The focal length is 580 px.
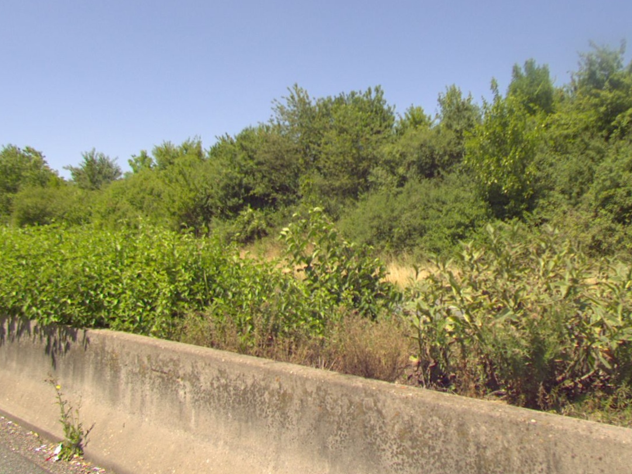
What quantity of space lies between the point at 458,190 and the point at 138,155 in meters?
39.7

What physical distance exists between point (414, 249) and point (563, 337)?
56.7ft

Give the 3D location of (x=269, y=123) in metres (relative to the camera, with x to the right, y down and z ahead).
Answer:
(-3.18, -7.53, 39.51)

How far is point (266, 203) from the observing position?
1589 inches

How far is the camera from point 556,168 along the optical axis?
89.7 feet

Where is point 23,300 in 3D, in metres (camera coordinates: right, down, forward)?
(-2.47, 0.52, 4.96)

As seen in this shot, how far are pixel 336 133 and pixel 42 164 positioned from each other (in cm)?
5095

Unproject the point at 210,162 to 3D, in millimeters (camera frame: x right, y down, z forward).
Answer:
(-8383, -5811, 46499)

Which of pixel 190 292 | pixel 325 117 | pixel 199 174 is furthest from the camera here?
pixel 199 174

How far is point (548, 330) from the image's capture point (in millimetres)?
12730

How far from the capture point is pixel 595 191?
2352 centimetres

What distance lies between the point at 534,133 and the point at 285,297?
77.7ft

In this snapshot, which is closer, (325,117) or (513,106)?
(513,106)

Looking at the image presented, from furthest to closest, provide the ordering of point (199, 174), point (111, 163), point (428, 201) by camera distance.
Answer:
1. point (111, 163)
2. point (199, 174)
3. point (428, 201)

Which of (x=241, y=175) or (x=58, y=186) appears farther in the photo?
(x=58, y=186)

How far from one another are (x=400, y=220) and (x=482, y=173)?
5167 mm

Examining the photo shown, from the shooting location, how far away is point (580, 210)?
82.5 ft

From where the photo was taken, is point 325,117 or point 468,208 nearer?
point 468,208

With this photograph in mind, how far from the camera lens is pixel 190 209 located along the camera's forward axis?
139 ft

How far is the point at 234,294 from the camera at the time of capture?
15.6ft

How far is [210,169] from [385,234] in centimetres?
2113

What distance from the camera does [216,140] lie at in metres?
54.5

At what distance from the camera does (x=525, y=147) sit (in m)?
26.0
